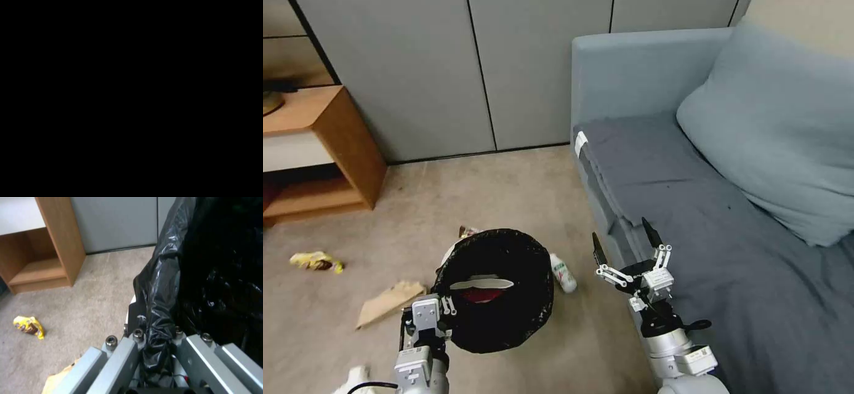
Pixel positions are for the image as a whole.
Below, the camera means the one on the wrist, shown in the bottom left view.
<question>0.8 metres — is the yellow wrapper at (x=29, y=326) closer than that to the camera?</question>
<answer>Yes</answer>
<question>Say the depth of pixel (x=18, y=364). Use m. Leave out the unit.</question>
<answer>0.503</answer>
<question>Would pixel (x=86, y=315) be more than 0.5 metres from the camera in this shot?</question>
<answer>Yes</answer>
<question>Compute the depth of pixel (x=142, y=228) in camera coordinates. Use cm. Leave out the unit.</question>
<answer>90.4</answer>
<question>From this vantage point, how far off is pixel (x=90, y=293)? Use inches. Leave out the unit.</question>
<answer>28.2</answer>
